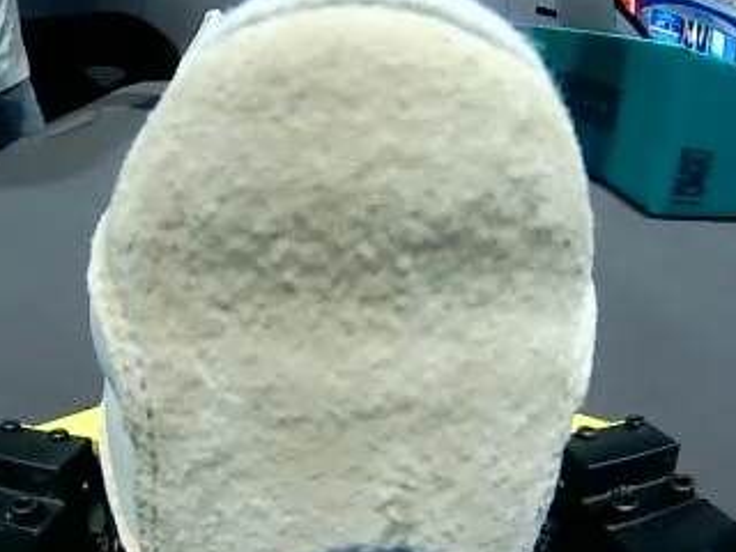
Of the spot at <709, 63> and the spot at <571, 217>, the shallower in depth is the spot at <571, 217>.
distance from the spot at <571, 217> to the spot at <295, 152> is roughly 3 cm
Weighing the spot at <47, 219> against the spot at <159, 426> for camera distance, the nearer is the spot at <159, 426>.
When the spot at <295, 152> and the spot at <550, 5> are compared by distance to the camera, the closer is the spot at <295, 152>.
